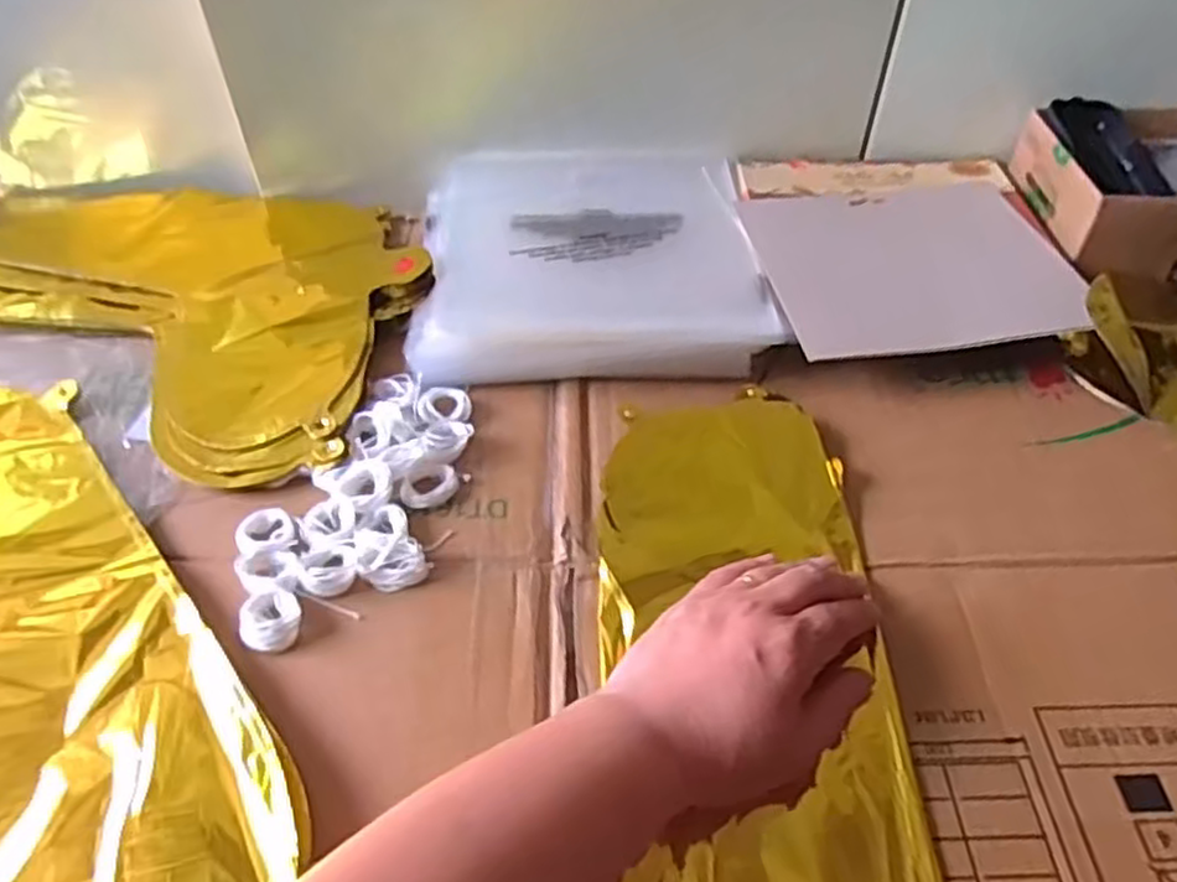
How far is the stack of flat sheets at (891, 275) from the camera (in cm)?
57.6
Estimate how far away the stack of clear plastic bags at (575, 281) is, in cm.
57.7
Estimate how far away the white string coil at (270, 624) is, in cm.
39.2
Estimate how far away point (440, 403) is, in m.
0.48
